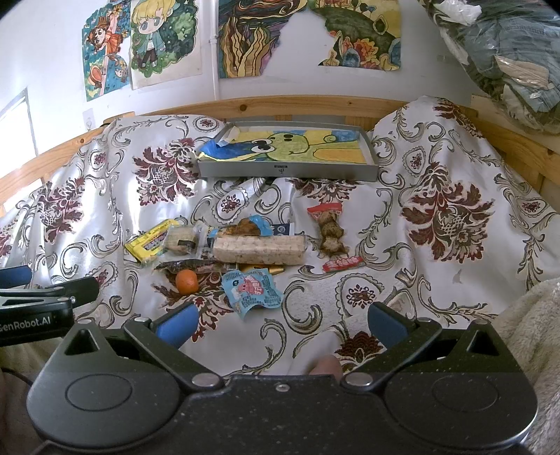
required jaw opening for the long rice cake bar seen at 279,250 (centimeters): 3.8
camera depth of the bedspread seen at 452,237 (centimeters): 31.4
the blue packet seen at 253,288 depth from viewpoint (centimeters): 31.1
